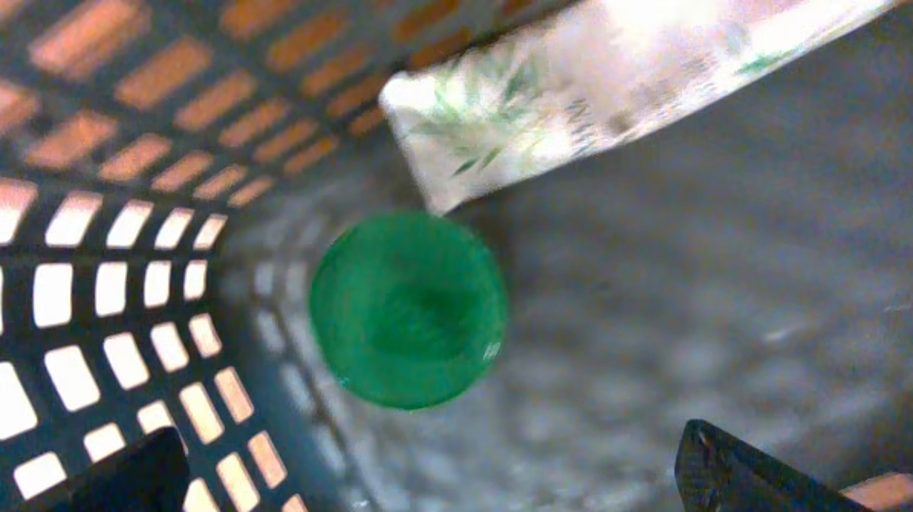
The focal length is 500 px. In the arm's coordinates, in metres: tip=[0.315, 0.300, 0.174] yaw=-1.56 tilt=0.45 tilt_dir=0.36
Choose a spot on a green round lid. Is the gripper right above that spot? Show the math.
Green round lid: pixel (409, 311)
Spot straight below the gripper: (465, 373)
Offset right in the picture ≈ -0.019 m
Offset up in the picture ≈ 0.019 m
Picture right, in the arm's axes = (cos(yaw), sin(yaw)) = (cos(-1.56), sin(-1.56)) = (0.011, -1.000)
Picture up, in the arm's axes = (-sin(yaw), cos(yaw)) = (1.000, 0.011)
Move = offset right × picture right + offset up × picture up = -0.019 × (0.011, -1.000) + 0.019 × (1.000, 0.011) = (0.019, 0.019) m
Target = tip + move = (0.315, 0.300) + (0.019, 0.019) = (0.334, 0.319) m
Distance to move = √(0.019² + 0.019²) = 0.027 m
Lined up (within 0.02 m)? 0.027 ≥ 0.02, so no
